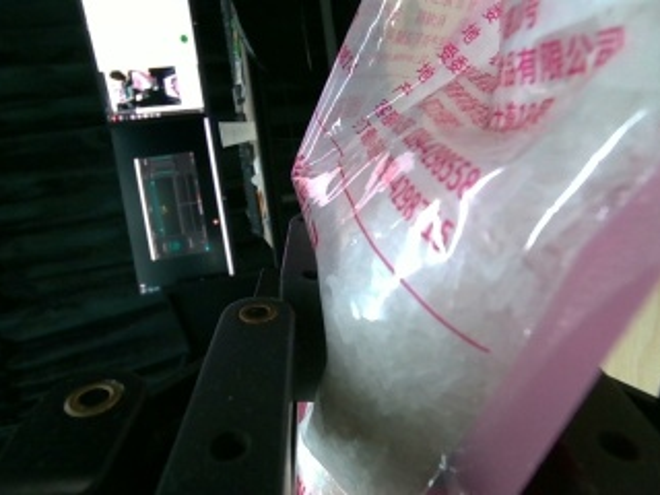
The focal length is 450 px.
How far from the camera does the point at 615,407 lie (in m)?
0.059

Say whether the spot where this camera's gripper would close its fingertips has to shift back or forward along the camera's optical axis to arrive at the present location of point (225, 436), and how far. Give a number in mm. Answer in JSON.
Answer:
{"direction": "back", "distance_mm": 59}

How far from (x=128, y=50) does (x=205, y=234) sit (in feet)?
2.346

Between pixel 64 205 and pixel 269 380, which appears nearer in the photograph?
pixel 269 380

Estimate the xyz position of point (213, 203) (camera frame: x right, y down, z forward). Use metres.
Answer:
(-0.436, -0.166, 1.685)

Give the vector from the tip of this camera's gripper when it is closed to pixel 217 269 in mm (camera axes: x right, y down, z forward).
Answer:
(-439, 75, 1604)

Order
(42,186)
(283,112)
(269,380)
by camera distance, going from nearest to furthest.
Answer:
(269,380), (283,112), (42,186)

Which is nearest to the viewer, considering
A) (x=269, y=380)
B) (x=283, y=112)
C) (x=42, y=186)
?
(x=269, y=380)

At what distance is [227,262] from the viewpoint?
67.75 inches

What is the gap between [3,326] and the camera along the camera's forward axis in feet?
6.702

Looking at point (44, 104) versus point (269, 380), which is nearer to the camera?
point (269, 380)

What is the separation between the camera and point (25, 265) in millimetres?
2022

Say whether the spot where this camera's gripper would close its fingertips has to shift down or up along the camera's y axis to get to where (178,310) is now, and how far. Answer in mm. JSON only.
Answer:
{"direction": "down", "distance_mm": 248}

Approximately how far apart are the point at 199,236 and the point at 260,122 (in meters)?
0.659

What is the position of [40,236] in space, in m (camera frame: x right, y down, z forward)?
(-1.298, -0.051, 2.013)

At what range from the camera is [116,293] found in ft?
6.875

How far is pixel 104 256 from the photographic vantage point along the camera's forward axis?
2062 mm

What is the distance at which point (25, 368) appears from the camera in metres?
2.084

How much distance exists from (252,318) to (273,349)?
1.1 centimetres

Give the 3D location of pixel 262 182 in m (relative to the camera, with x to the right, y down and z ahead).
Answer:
(-0.183, -0.178, 1.235)

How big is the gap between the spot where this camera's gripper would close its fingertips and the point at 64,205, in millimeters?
2248

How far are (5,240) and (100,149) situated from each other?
58.4cm

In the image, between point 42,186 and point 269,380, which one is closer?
point 269,380

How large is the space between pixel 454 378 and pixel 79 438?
0.163 feet

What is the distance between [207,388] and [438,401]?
0.033 meters

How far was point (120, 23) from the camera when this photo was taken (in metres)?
1.603

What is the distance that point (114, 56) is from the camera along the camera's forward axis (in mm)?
1615
